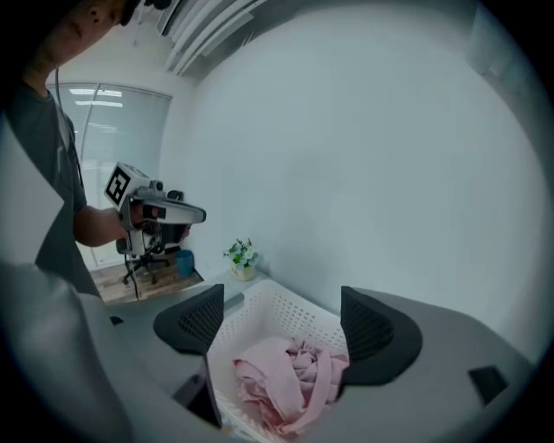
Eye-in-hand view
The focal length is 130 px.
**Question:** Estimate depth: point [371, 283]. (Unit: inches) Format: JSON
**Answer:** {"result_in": 15.8}

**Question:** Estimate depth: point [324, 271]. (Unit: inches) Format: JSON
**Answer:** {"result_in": 19.9}

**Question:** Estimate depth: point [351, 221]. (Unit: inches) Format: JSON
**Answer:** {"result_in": 16.9}

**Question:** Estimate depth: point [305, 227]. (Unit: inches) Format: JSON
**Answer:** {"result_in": 21.0}

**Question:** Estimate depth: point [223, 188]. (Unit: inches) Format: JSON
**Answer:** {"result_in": 31.0}

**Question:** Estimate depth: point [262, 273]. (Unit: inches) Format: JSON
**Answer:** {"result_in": 26.5}

